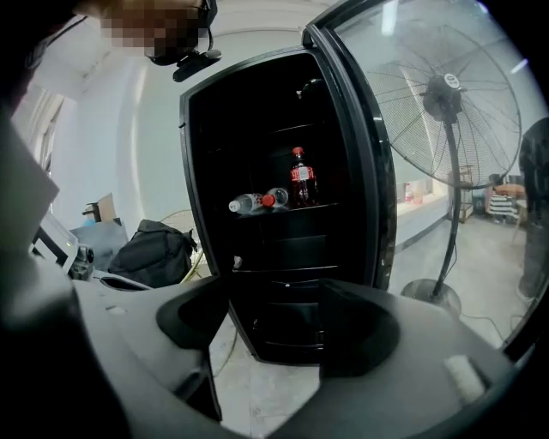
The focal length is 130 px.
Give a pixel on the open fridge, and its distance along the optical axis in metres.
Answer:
(282, 249), 0.561 metres

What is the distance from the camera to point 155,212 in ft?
2.668

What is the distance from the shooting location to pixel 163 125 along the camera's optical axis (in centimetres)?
74.2

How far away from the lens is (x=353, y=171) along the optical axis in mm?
191

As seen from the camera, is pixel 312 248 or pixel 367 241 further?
pixel 312 248

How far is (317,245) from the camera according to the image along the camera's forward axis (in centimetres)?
51.9

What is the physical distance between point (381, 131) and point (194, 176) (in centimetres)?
36.3

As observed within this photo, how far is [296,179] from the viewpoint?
336mm

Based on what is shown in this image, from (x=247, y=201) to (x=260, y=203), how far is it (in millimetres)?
62

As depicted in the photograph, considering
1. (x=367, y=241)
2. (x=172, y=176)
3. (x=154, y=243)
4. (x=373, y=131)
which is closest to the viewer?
(x=373, y=131)

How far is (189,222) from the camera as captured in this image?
28.63 inches

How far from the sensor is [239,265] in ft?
1.224

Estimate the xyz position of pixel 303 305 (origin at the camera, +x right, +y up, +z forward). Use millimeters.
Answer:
(133, -389, 481)

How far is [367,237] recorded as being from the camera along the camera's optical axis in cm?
17.9

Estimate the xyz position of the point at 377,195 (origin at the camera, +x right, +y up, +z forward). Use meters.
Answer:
(0.154, 0.028, 0.157)

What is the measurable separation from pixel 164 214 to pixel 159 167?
1.222 ft

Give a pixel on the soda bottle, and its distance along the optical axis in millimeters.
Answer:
(298,185), 339 millimeters

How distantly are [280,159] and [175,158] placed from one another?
80.2 cm

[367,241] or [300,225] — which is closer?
[367,241]
